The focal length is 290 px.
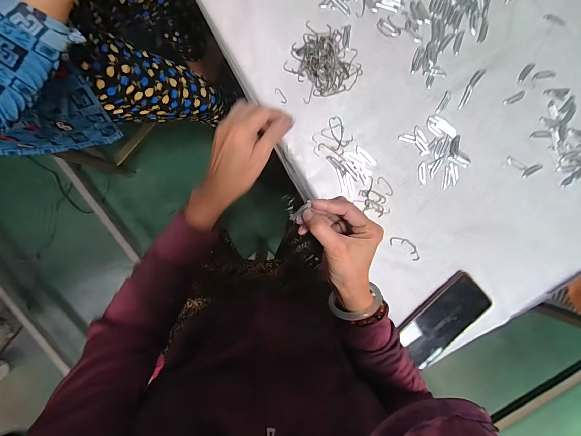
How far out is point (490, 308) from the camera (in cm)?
48.5

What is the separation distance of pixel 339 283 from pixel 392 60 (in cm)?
35.9

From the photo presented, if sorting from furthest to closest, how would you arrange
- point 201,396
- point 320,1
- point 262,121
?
point 320,1 → point 262,121 → point 201,396

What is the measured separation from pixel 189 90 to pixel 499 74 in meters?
0.583

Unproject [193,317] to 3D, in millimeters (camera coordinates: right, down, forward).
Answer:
(-174, 179, 524)

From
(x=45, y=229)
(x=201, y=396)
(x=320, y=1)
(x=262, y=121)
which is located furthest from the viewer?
(x=45, y=229)

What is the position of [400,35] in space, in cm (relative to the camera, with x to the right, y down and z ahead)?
(16.9, -28.0, 44.9)

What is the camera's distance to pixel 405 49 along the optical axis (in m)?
0.451

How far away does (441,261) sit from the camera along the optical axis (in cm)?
47.9

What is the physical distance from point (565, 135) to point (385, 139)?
293 millimetres

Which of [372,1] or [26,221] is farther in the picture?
[26,221]

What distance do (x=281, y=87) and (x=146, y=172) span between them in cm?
95.7

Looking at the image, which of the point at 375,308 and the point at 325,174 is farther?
the point at 325,174

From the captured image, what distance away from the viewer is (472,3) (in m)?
0.447

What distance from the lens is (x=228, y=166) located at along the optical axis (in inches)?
12.65

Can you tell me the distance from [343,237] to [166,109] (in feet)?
1.701

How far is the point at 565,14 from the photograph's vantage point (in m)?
0.462

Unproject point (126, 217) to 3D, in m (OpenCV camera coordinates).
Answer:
(-0.700, -0.003, 1.244)

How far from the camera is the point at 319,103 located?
1.469 ft

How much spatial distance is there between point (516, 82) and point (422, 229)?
275mm

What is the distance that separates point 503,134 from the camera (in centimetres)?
47.6

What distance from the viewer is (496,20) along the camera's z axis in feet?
1.478

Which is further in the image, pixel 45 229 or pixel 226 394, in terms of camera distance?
pixel 45 229
